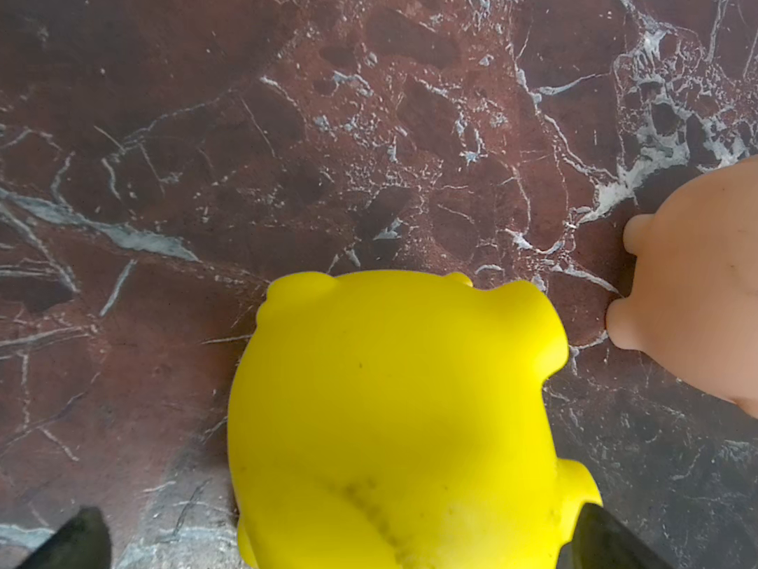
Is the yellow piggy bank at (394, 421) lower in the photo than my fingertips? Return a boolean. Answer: false
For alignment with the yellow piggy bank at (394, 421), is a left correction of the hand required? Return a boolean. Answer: false
